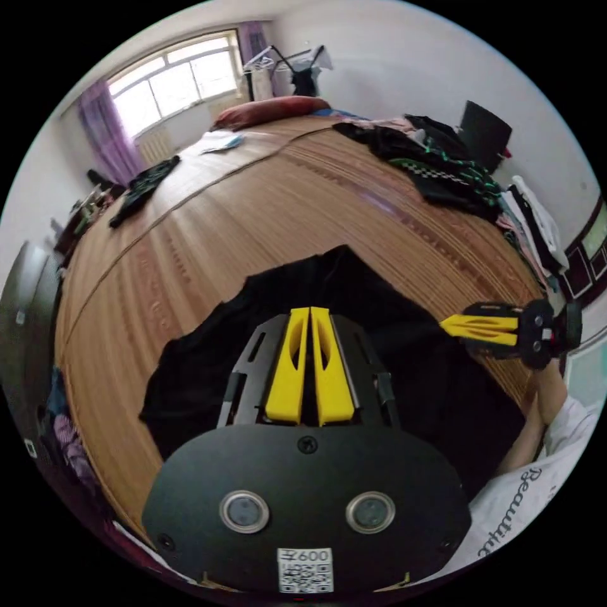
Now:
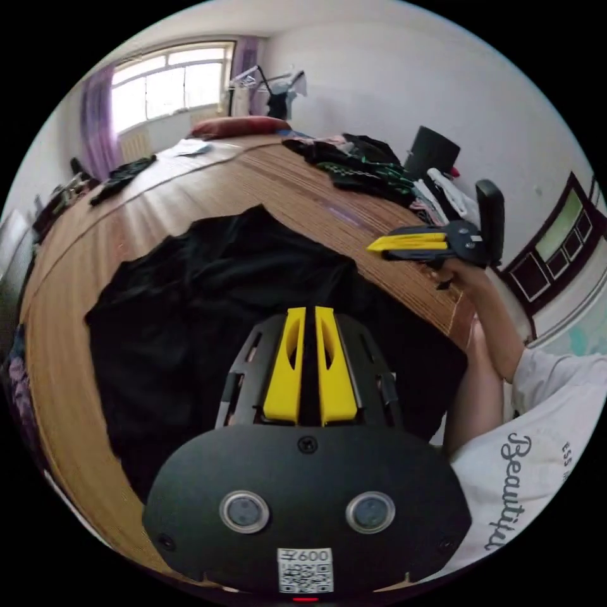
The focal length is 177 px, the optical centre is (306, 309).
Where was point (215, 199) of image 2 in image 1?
[269, 224]
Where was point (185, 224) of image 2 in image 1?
[236, 274]
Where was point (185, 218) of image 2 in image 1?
[233, 261]
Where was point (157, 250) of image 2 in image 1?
[207, 327]
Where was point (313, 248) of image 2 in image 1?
[424, 326]
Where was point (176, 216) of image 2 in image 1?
[218, 257]
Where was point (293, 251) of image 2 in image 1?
[401, 335]
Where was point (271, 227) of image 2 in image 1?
[366, 288]
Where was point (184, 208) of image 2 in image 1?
[227, 242]
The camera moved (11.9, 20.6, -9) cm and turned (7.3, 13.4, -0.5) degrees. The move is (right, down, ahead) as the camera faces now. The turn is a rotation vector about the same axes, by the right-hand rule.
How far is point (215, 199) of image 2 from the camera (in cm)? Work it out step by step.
Same point in image 1: (269, 224)
Lens distortion: too large to triangulate
Depth by eye ≈ 47.0 cm
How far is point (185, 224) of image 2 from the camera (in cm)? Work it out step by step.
Same point in image 1: (236, 274)
Lens distortion: too large to triangulate
Depth by eye ≈ 39.8 cm
